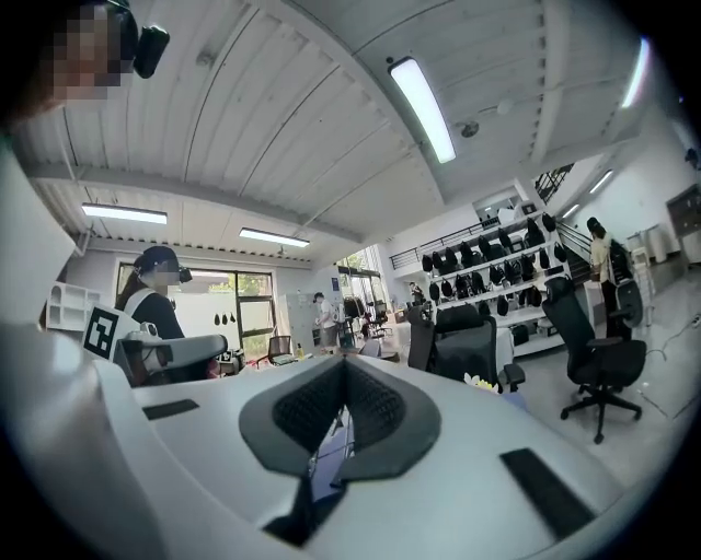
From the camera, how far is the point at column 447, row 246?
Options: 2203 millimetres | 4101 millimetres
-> 2203 millimetres
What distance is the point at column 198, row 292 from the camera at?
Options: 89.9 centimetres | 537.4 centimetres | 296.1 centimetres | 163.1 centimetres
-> 296.1 centimetres
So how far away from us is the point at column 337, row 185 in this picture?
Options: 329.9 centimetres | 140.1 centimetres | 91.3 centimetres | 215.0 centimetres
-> 215.0 centimetres
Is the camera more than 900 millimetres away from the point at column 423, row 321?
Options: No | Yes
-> Yes
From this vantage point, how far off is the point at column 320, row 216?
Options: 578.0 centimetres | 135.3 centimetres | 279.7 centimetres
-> 279.7 centimetres
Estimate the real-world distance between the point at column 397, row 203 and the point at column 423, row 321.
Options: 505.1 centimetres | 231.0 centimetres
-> 231.0 centimetres
